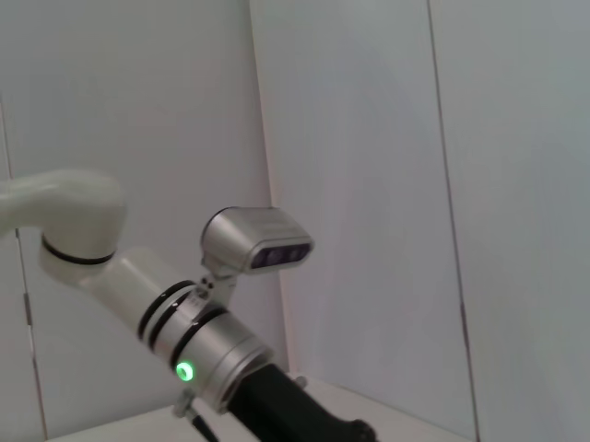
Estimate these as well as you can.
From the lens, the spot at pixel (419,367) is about 0.628 metres away.
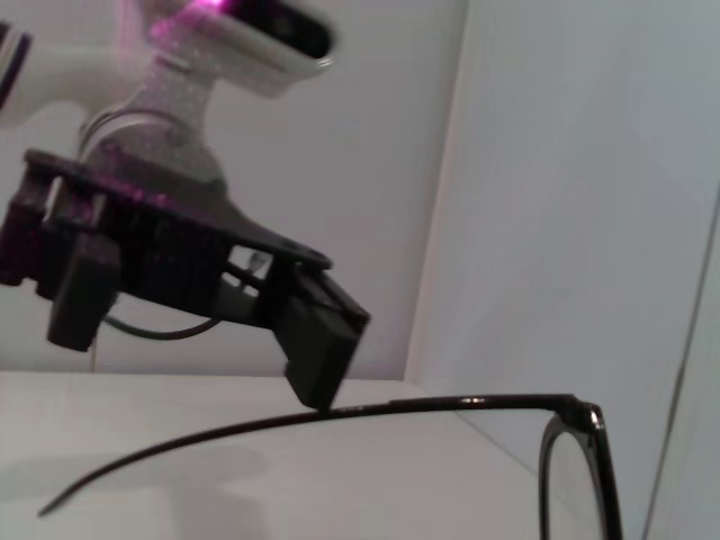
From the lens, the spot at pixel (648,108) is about 0.528 metres away.
